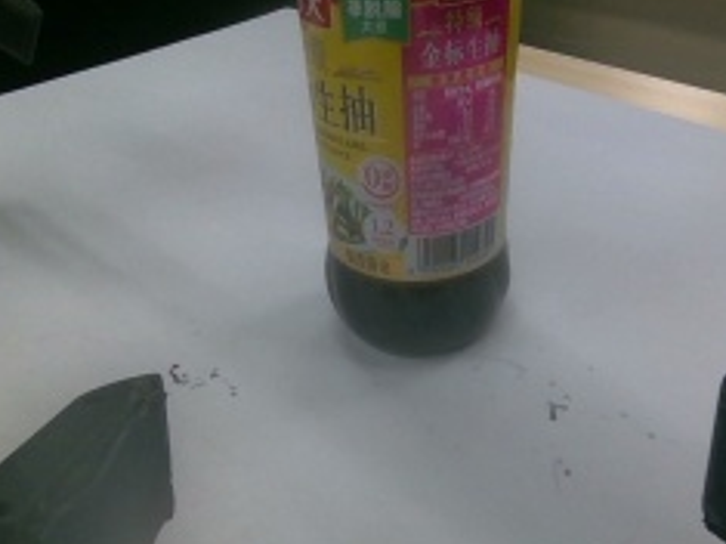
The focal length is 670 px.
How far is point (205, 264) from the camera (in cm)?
28.4
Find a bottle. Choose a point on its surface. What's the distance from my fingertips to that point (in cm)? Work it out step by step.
Where the fingertips would meet: at (428, 415), depth ≈ 11.2 cm
Bottle: at (412, 165), depth ≈ 18.4 cm
Forward = object depth - fingertip depth = 18.4 - 11.2 = 7.2 cm
Right of the fingertips ≈ 0.2 cm
Down from the fingertips ≈ -6.4 cm
Total distance = √(forward² + right² + down²) = √(7.2² + 0.2² + (-6.4)²) = 9.6 cm
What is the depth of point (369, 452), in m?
0.20
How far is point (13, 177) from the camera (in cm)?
36.7
